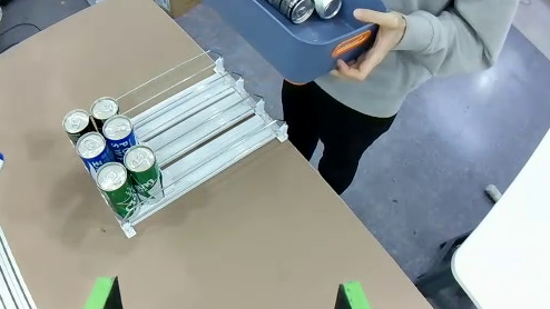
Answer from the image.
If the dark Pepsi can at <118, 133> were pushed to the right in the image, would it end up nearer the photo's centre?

yes

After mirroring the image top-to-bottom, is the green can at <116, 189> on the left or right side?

left

